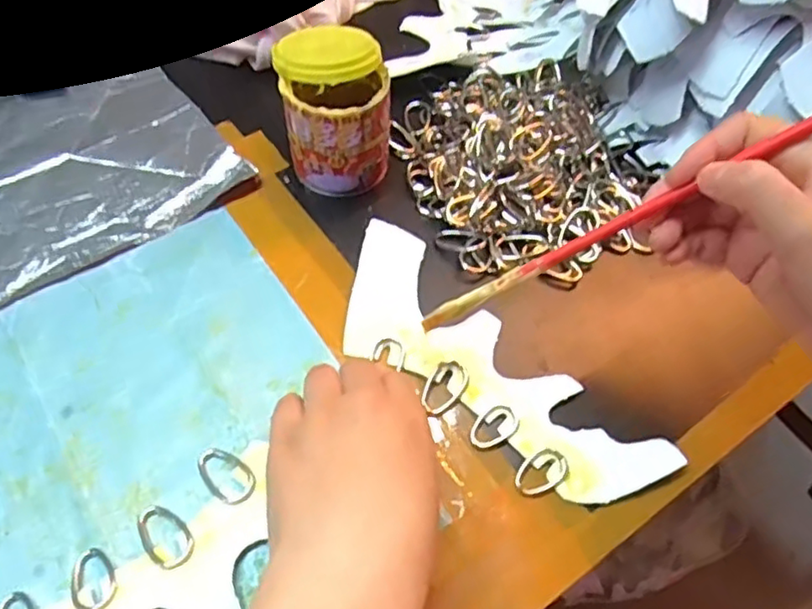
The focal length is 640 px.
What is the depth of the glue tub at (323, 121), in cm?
40.7
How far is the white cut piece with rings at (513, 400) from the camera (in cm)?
35.5
